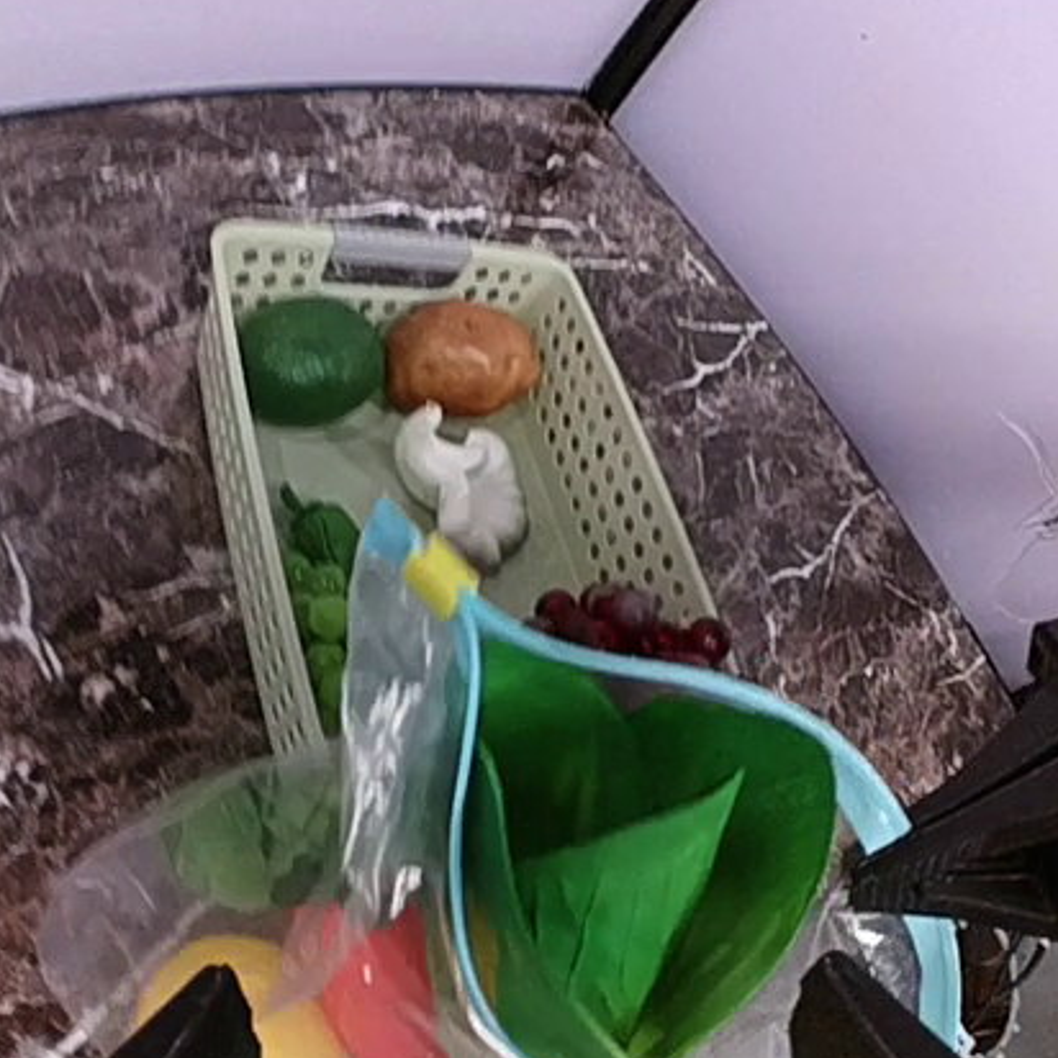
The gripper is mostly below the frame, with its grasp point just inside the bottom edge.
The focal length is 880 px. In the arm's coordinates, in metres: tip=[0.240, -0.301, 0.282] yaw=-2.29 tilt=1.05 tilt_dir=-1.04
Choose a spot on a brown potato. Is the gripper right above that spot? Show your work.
Brown potato: pixel (463, 358)
Going straight down, the gripper lands at: (188, 1005)
Gap right in the image ≈ 0.087 m
Gap up in the image ≈ 0.320 m
Image right, in the arm's axes = (cos(yaw), sin(yaw)) = (cos(-2.29), sin(-2.29)) = (-0.659, -0.752)
Image up, in the arm's axes = (-sin(yaw), cos(yaw)) = (0.752, -0.659)
Move = gap right × image right + gap up × image up = 0.087 × (-0.659, -0.752) + 0.320 × (0.752, -0.659) = (0.183, -0.276) m
Goal = tip + move = (0.240, -0.301) + (0.183, -0.276) = (0.423, -0.577) m
Length of the move = √(0.183² + (-0.276)²) = 0.331 m
Lined up (within 0.02 m)? 0.331 ≥ 0.02, so no
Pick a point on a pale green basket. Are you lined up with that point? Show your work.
Pale green basket: pixel (607, 520)
Going straight down, the gripper lands at: (188, 1005)
Gap right in the image ≈ 0.181 m
Gap up in the image ≈ 0.254 m
Image right, in the arm's axes = (cos(yaw), sin(yaw)) = (cos(-2.29), sin(-2.29)) = (-0.659, -0.752)
Image up, in the arm's axes = (-sin(yaw), cos(yaw)) = (0.752, -0.659)
Move = gap right × image right + gap up × image up = 0.181 × (-0.659, -0.752) + 0.254 × (0.752, -0.659) = (0.072, -0.303) m
Goal = tip + move = (0.240, -0.301) + (0.072, -0.303) = (0.312, -0.604) m
Length of the move = √(0.072² + (-0.303)²) = 0.311 m
Lined up (within 0.02 m)? 0.311 ≥ 0.02, so no
